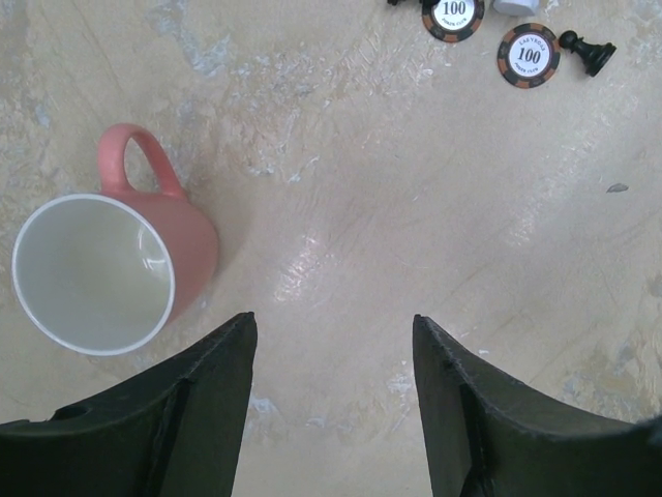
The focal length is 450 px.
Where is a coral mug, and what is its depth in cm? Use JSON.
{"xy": [117, 245], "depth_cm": 30.0}
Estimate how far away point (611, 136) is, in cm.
29.6
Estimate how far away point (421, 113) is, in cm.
29.6
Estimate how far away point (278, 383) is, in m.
0.335
